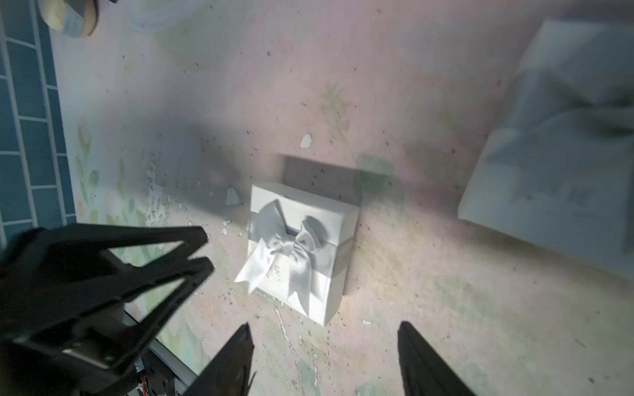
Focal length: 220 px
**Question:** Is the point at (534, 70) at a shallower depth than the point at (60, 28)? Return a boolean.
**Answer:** true

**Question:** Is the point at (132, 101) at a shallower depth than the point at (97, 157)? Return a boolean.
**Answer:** true

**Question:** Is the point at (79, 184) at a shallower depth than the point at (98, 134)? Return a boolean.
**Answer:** false

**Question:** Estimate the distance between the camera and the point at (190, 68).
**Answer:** 23.0cm from the camera.

